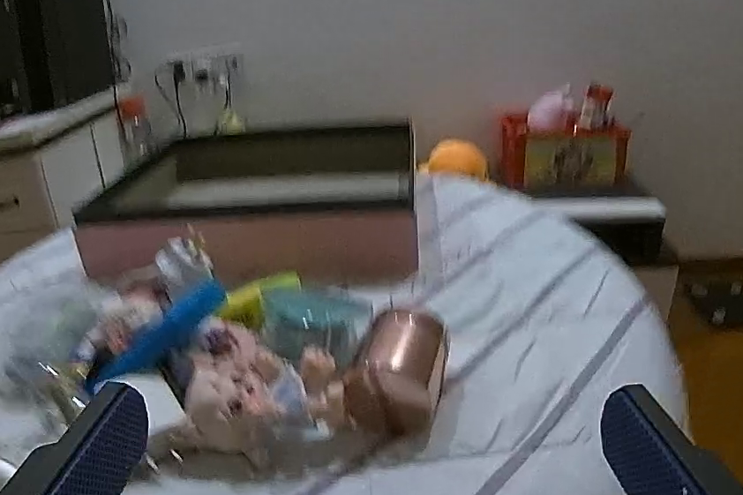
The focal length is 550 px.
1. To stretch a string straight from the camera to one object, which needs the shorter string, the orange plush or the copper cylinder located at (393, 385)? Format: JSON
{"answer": "the copper cylinder"}
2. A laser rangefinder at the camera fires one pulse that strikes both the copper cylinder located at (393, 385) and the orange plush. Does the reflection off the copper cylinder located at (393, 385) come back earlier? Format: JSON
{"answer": "yes"}
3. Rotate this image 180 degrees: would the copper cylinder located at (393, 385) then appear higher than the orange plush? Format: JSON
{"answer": "yes"}
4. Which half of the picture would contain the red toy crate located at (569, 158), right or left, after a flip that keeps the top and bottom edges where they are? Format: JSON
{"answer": "left"}
